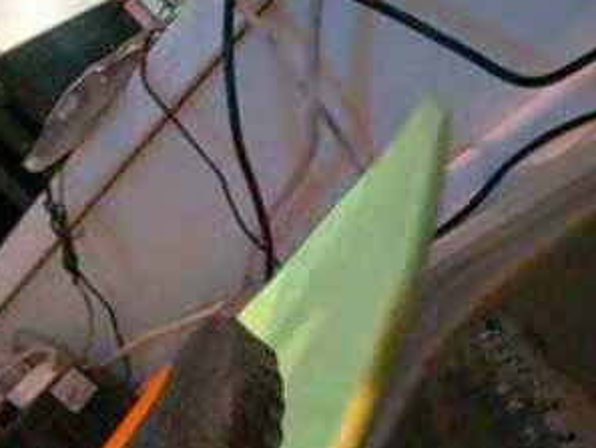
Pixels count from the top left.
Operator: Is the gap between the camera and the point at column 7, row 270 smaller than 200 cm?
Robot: Yes.
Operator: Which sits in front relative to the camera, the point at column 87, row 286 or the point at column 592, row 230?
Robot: point at column 592, row 230
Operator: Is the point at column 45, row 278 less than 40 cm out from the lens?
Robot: No.
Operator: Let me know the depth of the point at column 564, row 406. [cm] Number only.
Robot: 7.5
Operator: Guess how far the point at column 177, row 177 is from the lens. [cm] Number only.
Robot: 63.7
